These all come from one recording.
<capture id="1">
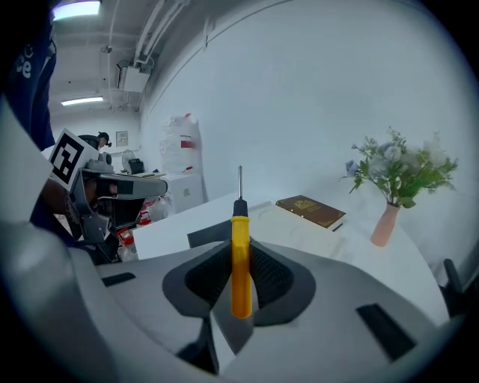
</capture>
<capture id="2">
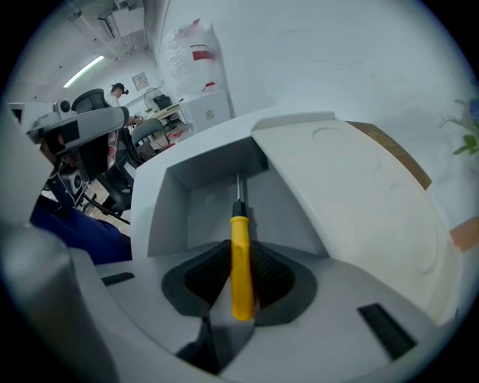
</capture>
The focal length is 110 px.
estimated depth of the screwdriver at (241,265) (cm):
9.6
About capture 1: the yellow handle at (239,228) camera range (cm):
11.1
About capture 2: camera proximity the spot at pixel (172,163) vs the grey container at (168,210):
grey container at (168,210)
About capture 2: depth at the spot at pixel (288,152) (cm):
9.5
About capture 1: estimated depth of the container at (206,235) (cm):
25.9
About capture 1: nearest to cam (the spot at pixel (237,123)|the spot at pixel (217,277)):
spot at pixel (217,277)
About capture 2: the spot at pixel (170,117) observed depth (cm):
353.5
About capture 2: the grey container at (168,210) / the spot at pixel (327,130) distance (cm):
21.0
